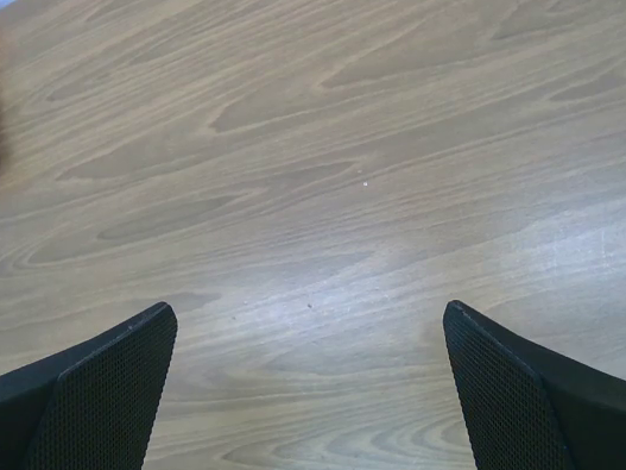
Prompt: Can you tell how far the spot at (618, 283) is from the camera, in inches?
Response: ~11 inches

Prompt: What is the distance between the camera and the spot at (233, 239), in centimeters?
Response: ~40 centimeters

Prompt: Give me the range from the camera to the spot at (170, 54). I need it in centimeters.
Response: ~45 centimeters

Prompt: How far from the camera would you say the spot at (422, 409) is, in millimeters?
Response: ~319 millimeters

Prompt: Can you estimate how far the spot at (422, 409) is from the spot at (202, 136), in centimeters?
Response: ~29 centimeters

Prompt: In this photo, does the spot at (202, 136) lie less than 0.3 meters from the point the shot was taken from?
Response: No

